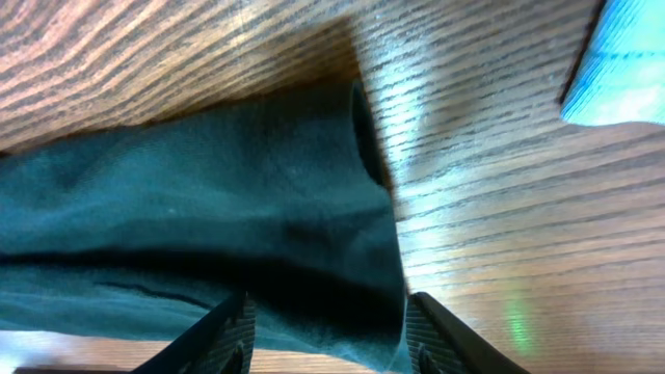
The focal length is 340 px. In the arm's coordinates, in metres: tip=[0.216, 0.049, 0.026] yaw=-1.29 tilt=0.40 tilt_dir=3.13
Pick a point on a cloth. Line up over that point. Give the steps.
Cloth: at (617, 88)
Spot straight below the gripper: (340, 225)
Error right in the picture ~ 0.057 m
Error up in the picture ~ 0.056 m
Picture right, in the arm's axes = (cos(yaw), sin(yaw)) = (cos(-1.29), sin(-1.29)) = (0.277, -0.961)
Picture up, in the arm's axes = (-sin(yaw), cos(yaw)) = (0.961, 0.277)
Move = error right * picture right + error up * picture up = 0.057 * (0.277, -0.961) + 0.056 * (0.961, 0.277) = (0.070, -0.039) m
Goal = tip + move = (0.216, 0.049) + (0.070, -0.039) = (0.286, 0.010) m
Length of the move = sqrt(0.070**2 + (-0.039)**2) = 0.080 m
Lined up before the move (within 0.02 m)? 0.080 >= 0.02, so no
